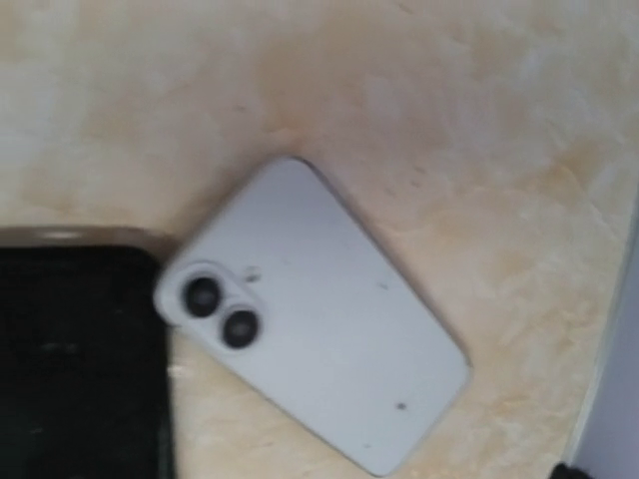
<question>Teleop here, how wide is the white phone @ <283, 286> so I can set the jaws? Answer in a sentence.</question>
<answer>To grasp the white phone @ <283, 286>, the gripper must open about 6.9 cm.</answer>
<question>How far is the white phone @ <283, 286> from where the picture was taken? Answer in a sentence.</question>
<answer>The white phone @ <283, 286> lies at roughly 17.6 cm from the camera.</answer>
